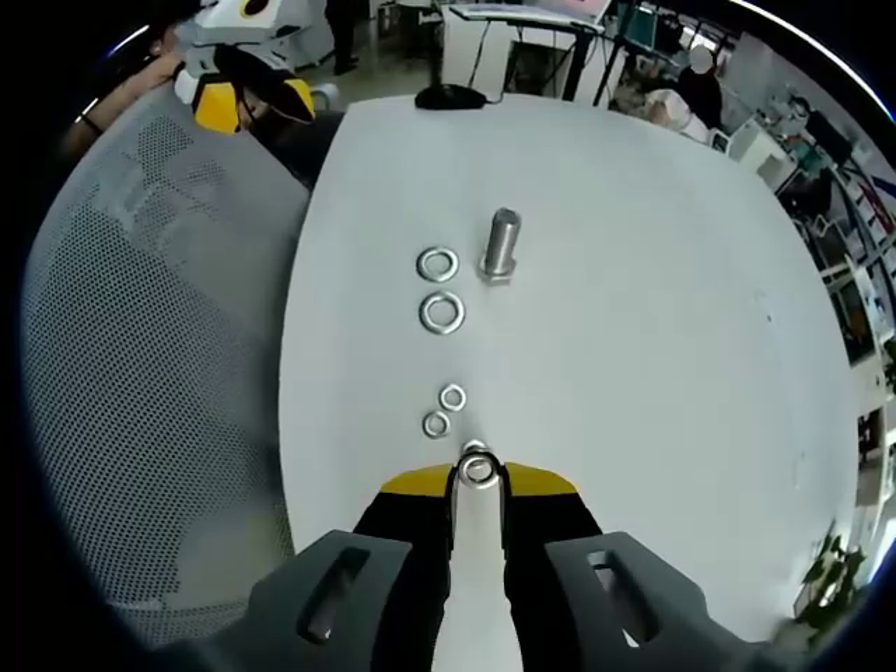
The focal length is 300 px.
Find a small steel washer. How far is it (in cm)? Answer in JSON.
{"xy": [430, 252], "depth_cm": 25.1}
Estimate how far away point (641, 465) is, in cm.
18.9
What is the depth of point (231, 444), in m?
0.162
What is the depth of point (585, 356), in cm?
22.2
